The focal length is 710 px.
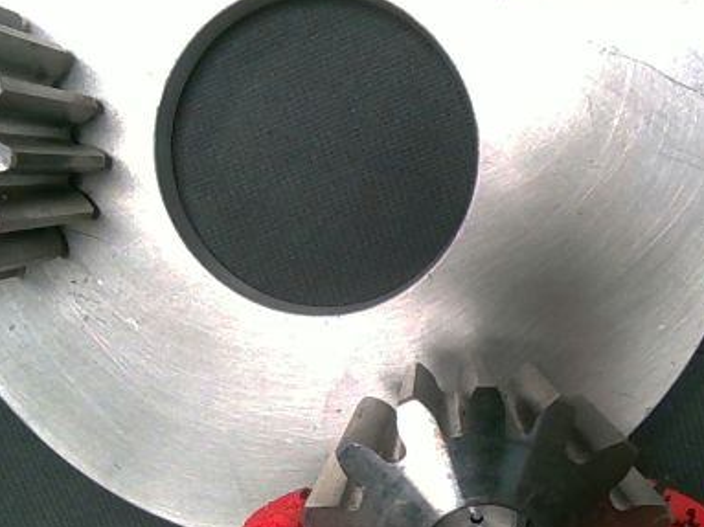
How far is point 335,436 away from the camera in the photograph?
118mm

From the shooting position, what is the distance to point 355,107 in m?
0.118

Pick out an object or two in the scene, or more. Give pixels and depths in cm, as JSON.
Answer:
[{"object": "plate", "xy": [625, 204], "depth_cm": 10.8}]

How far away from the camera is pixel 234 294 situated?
0.118 m

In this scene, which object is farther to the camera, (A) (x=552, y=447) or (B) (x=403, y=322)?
(B) (x=403, y=322)

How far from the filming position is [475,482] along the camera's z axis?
0.071 m

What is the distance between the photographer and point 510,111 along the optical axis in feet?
0.357

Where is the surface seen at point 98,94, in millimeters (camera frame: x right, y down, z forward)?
(-39, -26, 115)

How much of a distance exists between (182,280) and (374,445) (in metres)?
0.055

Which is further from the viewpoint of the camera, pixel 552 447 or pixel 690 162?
pixel 690 162

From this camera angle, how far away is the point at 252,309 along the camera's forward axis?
11.8 centimetres

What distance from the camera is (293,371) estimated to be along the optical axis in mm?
118

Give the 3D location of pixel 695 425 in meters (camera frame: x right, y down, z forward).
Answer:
(0.061, 0.029, 0.119)

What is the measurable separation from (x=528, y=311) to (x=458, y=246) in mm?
15

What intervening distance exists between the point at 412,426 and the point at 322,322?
1.78 inches

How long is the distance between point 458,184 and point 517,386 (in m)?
0.041

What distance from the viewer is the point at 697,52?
10.4 centimetres
